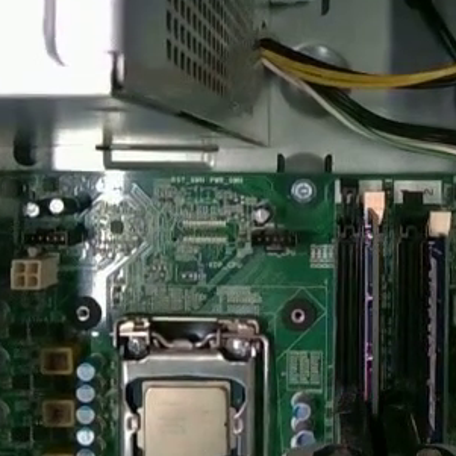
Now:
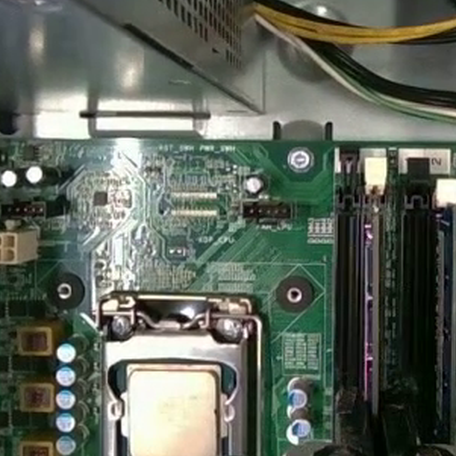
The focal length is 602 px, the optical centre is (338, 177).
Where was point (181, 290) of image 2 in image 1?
[192, 311]
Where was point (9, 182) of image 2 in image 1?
[33, 213]
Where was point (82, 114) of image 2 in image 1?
[98, 147]
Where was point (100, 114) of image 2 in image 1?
[115, 147]
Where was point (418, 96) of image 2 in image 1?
[413, 133]
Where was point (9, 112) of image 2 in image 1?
[28, 145]
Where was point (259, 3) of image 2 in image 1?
[266, 49]
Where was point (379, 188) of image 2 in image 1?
[377, 218]
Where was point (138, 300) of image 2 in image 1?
[153, 322]
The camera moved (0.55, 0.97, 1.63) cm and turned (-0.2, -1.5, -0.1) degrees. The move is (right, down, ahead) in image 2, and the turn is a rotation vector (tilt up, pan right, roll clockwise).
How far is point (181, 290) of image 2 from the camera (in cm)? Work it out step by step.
Same point in image 1: (192, 311)
Lens distortion: small
With the camera's turn undone = (192, 311) rotated by (0.2, 1.5, 0.1) degrees = (208, 308)
Shift in x = 208 - 181 = 27 px
Pixels from centre = 208 - 338 = -130 px
Depth = (focal length × move right - pixels from centre × move ahead) / shift = (602 × 0.55 - (-130) × 1.63) / 27 = (331.1 - (-211.9)) / 27 = 543 / 27 = 20.1 cm
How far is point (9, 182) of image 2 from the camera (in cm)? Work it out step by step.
Same point in image 1: (33, 213)
Lens distortion: small
With the camera's turn undone = (33, 213) rotated by (0.2, 1.5, 0.1) degrees = (53, 210)
Shift in x = 53 - 9 = 44 px
Pixels from centre = 53 - 338 = -285 px
Depth = (focal length × move right - pixels from centre × move ahead) / shift = (602 × 0.55 - (-285) × 1.63) / 44 = (331.1 - (-464.55)) / 44 = 795.65 / 44 = 18.1 cm
